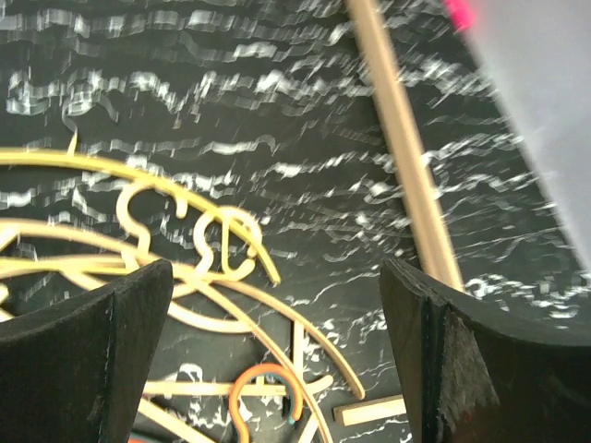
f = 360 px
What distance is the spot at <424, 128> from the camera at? Approximately 48.9 cm.
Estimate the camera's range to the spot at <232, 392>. Depth: 29.3 cm.
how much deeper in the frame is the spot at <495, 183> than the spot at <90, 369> It's 39.7 cm deeper.
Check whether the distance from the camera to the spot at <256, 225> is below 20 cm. No.
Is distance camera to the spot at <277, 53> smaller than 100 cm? Yes.
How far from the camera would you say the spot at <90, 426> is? 8.6 cm from the camera.
